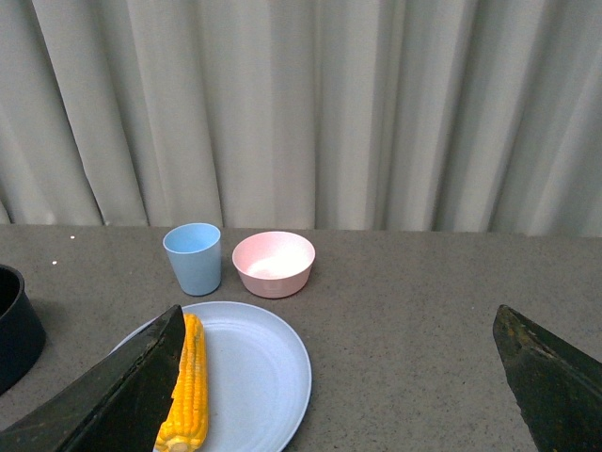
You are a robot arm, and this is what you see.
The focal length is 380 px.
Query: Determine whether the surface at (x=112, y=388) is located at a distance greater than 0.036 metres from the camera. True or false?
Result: true
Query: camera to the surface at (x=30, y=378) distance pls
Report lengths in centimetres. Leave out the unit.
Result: 42.0
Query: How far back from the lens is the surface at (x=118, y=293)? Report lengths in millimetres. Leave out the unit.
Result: 542
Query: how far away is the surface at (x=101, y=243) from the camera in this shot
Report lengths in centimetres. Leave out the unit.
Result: 66.0
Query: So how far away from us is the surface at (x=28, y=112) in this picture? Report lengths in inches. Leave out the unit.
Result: 23.1
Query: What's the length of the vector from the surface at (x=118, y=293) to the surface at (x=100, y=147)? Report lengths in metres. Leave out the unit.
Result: 0.244
